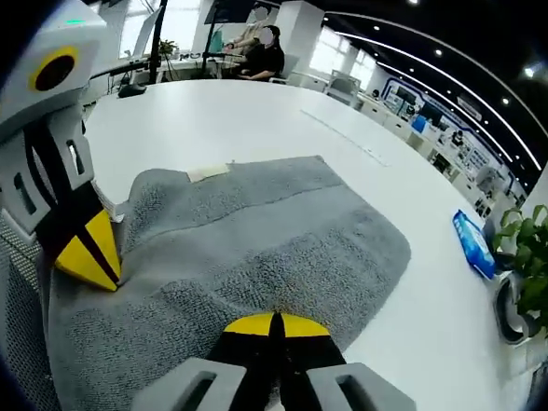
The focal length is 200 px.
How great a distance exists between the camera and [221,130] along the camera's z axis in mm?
302

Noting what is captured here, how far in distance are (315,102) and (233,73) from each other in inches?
63.84

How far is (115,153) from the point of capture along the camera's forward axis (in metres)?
0.202

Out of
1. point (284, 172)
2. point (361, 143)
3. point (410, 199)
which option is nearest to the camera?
point (284, 172)

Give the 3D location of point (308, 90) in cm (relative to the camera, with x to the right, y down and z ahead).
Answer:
(19.3, -66.4, 98.4)

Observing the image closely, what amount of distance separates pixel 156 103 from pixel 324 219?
466mm

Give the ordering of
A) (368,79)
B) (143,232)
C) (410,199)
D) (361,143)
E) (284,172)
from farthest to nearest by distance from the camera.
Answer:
(368,79) → (361,143) → (410,199) → (284,172) → (143,232)

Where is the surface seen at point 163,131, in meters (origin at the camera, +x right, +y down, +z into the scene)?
(-0.176, -0.122, 0.266)

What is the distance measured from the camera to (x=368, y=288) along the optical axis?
135 mm

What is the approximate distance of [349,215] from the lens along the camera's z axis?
19.8cm

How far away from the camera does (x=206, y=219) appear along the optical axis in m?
0.148

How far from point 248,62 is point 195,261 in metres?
2.242

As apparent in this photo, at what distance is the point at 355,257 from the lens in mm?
155

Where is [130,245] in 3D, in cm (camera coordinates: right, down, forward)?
(-10.0, 2.6, 10.9)

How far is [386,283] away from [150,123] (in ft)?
1.363

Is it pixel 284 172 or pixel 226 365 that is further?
pixel 284 172

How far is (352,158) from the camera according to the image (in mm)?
356

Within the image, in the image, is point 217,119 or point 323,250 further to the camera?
point 217,119

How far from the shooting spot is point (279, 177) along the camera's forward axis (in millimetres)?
215

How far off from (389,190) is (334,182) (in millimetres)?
141

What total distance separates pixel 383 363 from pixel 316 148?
0.329 m

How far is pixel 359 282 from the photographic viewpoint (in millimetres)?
137

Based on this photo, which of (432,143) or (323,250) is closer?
(323,250)
